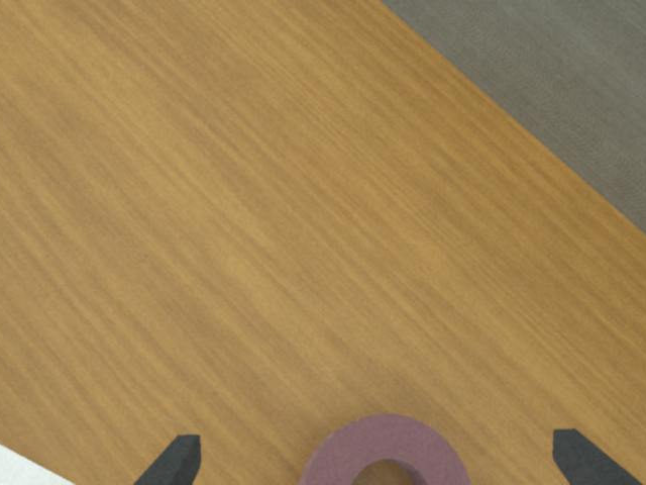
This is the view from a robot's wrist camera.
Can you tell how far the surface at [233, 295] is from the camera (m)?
0.218 metres.
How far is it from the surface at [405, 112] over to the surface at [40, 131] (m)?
0.173 metres.
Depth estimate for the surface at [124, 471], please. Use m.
0.188 metres.
